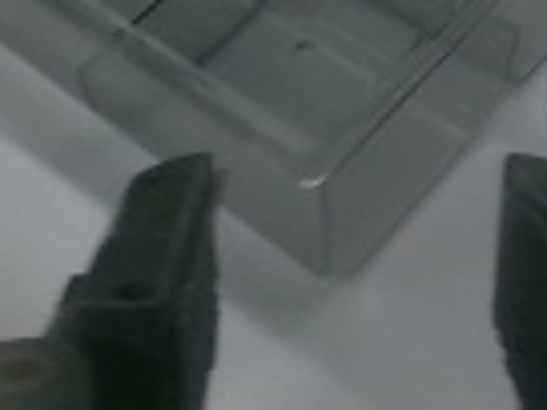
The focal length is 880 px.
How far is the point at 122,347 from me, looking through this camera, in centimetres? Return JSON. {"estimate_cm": 7.4}
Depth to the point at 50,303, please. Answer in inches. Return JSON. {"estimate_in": 6.8}
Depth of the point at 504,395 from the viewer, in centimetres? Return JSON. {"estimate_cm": 15.7}
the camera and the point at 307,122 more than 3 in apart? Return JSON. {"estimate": true}
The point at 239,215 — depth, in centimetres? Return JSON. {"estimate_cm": 17.9}
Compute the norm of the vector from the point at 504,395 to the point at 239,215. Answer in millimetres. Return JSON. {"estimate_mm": 62}
